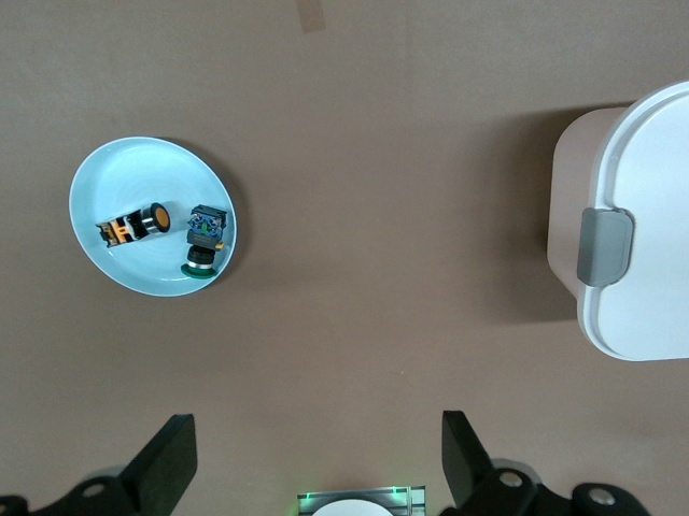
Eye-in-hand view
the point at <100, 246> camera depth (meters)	0.489
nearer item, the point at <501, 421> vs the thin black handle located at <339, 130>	no thin black handle in view
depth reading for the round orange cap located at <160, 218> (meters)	0.458
